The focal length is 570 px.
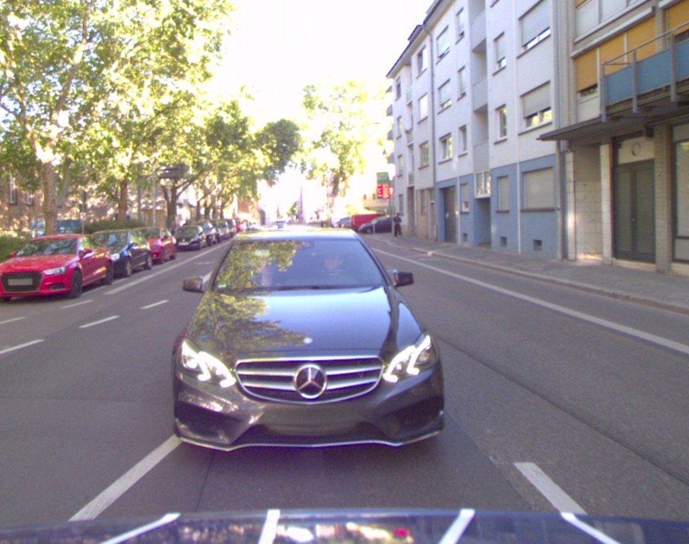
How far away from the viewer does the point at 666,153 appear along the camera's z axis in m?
13.8

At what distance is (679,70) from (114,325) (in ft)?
36.2

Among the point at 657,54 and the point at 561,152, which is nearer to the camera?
the point at 657,54

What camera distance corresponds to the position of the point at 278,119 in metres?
52.7

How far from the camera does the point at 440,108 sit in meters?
31.9

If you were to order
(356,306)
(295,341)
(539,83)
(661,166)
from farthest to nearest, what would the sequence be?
1. (539,83)
2. (661,166)
3. (356,306)
4. (295,341)

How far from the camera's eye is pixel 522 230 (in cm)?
2171

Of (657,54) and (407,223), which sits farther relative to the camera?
(407,223)

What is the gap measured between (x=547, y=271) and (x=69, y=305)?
12.5 meters

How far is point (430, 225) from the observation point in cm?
3541

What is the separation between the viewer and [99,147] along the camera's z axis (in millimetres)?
28642

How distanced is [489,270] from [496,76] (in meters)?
9.27

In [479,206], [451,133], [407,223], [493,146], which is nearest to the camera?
[493,146]

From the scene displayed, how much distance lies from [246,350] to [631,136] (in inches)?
560

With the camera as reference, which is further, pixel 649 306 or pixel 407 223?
pixel 407 223

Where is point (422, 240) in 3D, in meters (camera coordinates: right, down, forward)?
(4.33, -1.94, 34.88)

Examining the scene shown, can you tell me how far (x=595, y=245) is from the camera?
58.8 feet

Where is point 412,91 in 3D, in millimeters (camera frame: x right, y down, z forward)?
(4276, -12218, 38484)

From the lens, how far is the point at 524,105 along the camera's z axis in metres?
21.1

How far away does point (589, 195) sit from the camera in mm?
17738

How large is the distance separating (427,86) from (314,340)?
1286 inches

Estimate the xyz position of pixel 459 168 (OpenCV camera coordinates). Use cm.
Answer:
(544, -518, 2873)

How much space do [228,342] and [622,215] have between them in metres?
14.4
